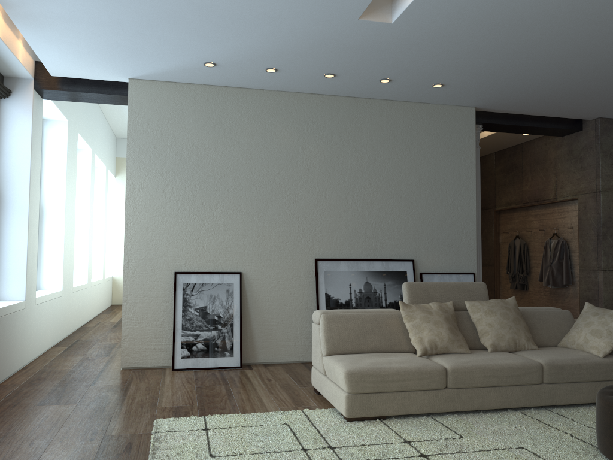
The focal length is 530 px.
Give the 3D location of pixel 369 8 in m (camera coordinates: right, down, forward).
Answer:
(0.49, -1.73, 4.15)

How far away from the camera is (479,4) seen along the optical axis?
3.86 metres

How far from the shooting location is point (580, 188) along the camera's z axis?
23.5 feet

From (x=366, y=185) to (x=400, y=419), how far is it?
2999 millimetres

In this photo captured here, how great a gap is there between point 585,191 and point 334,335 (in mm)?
4717

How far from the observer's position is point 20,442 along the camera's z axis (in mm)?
3249

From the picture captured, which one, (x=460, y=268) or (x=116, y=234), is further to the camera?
(x=116, y=234)

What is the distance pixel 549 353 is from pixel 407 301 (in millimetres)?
1190

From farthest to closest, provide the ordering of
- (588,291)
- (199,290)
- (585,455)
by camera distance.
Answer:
(588,291)
(199,290)
(585,455)

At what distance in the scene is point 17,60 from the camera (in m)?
5.07

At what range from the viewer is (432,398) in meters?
3.78

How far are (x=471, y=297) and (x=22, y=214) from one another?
4.53m

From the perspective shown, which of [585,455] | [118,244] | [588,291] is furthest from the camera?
[118,244]

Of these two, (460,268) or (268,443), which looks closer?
(268,443)

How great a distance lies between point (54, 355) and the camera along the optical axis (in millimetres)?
6087

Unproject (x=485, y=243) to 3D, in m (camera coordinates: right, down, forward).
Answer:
(3.16, 0.24, 9.36)

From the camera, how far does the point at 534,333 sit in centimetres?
461

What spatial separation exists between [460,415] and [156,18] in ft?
12.4

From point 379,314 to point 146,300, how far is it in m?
2.48

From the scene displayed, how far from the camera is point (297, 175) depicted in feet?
19.4

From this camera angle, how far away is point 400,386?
3.72m

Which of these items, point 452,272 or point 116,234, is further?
point 116,234

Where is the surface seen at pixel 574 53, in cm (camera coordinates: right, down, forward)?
(240, -158, 475)
